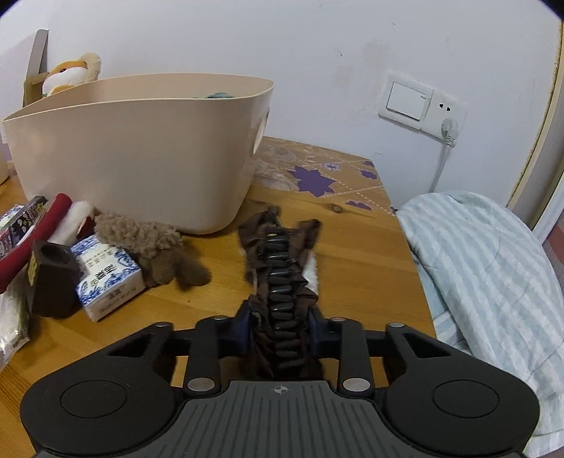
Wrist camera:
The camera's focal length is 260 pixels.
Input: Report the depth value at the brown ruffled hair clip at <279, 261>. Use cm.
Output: 14.0 cm
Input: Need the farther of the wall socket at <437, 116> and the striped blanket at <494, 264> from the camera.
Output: the wall socket
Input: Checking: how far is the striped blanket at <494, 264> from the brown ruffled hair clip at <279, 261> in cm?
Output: 27.9 cm
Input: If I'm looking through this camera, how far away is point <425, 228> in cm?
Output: 30.1 cm
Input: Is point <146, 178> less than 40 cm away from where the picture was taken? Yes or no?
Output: yes
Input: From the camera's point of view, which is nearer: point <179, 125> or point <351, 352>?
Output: point <351, 352>
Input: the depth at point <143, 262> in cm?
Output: 15.9 cm
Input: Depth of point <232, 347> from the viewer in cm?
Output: 9.2 cm
